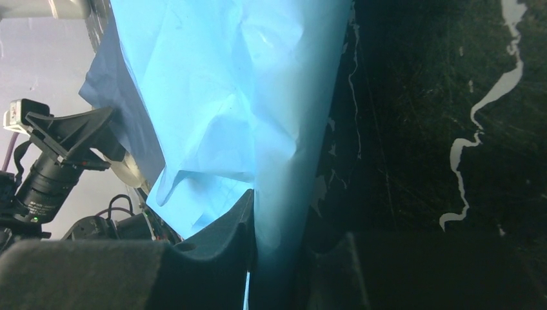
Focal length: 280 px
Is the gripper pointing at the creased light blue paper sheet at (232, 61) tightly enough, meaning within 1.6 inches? No.
